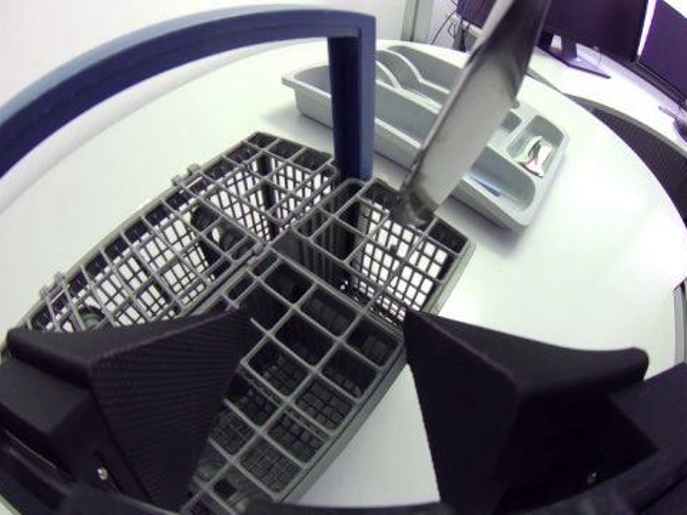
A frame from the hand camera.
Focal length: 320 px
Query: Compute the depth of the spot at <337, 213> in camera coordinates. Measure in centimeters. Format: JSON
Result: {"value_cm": 14.8}
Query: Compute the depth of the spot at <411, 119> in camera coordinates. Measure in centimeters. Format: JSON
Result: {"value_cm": 38.2}
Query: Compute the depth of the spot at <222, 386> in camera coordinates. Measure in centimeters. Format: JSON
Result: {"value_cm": 8.2}
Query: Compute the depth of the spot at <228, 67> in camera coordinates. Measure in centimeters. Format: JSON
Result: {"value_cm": 54.7}
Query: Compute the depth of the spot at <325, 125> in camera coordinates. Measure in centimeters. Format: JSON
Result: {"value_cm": 41.0}
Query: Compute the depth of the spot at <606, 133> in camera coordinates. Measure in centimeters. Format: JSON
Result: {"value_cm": 50.3}
